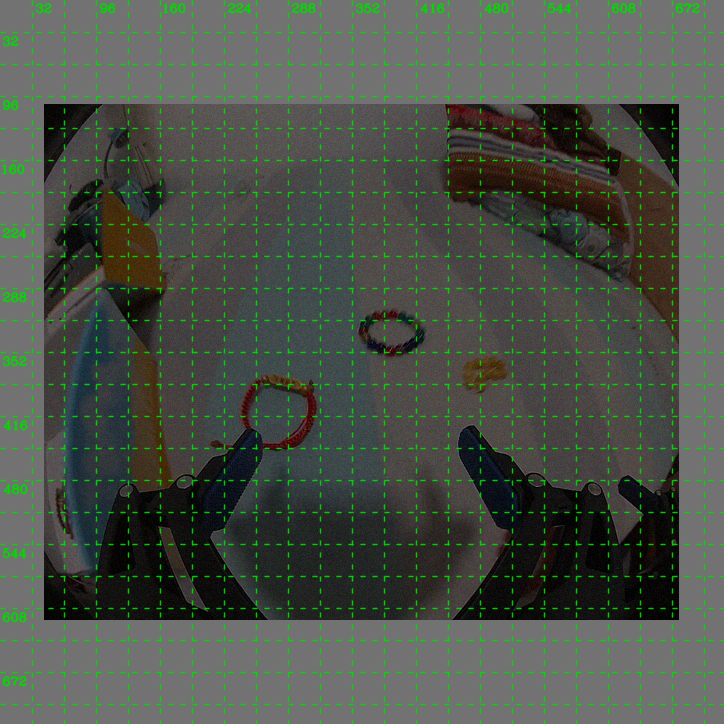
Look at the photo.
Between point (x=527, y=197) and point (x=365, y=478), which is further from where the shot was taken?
point (x=527, y=197)
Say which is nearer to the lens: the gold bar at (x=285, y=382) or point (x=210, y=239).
the gold bar at (x=285, y=382)
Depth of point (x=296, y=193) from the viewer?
0.571m
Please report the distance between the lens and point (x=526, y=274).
0.360m
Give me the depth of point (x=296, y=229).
0.418m
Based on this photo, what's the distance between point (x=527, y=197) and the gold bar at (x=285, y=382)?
0.844m
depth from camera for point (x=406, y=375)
0.215m
